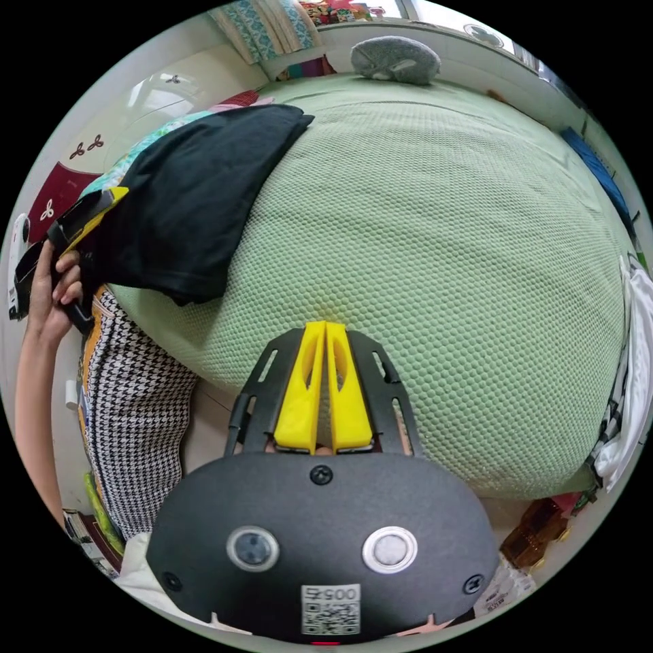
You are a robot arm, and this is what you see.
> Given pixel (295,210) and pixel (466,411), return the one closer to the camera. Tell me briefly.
That's pixel (466,411).
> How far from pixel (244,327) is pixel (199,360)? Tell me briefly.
About 7.4 cm apart.
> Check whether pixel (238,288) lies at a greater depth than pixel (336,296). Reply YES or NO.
YES
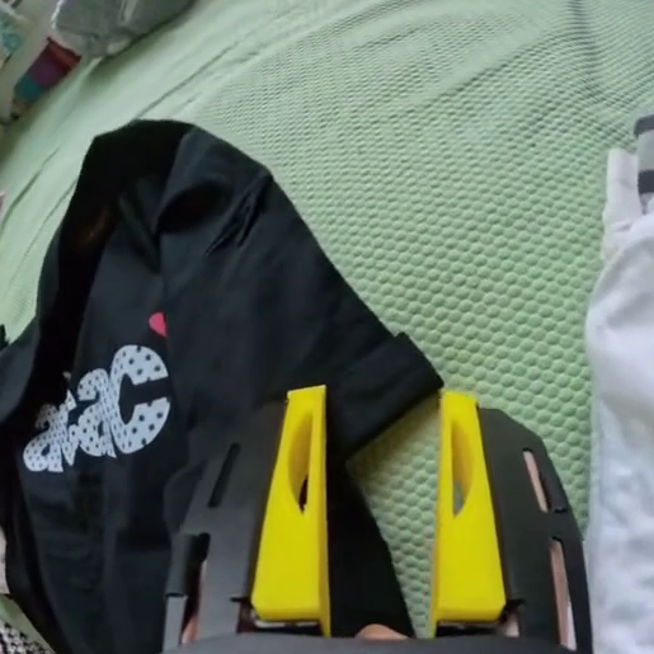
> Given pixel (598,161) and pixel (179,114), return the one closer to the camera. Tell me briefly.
That's pixel (598,161).
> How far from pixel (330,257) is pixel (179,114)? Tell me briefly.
About 30.5 cm apart.
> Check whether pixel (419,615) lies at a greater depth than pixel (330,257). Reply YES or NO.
NO
